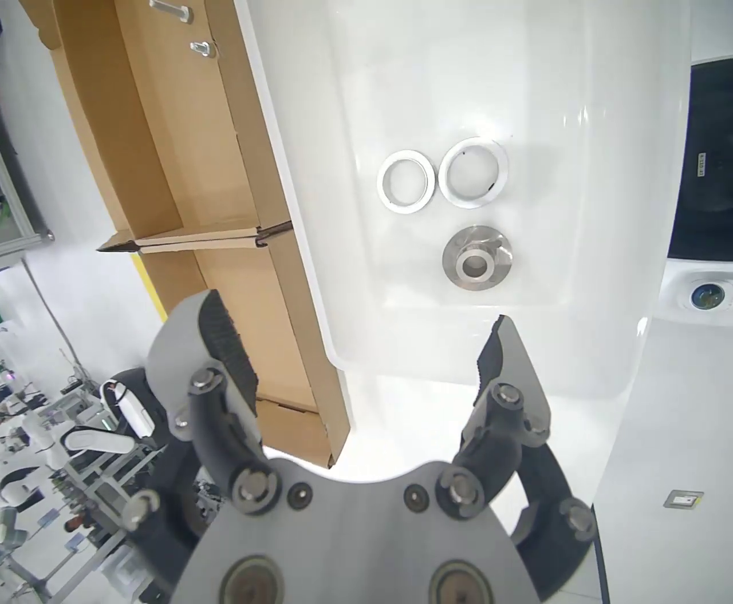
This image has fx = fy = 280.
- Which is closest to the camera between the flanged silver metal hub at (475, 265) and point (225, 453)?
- point (225, 453)
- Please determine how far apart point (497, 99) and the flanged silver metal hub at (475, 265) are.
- 118 mm
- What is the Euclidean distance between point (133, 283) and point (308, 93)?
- 2185 mm
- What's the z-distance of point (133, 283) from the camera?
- 1820 mm
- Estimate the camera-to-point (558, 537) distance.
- 58 mm
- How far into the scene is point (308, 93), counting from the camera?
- 232 mm
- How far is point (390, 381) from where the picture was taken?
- 340 mm
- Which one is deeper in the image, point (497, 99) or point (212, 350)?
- point (497, 99)
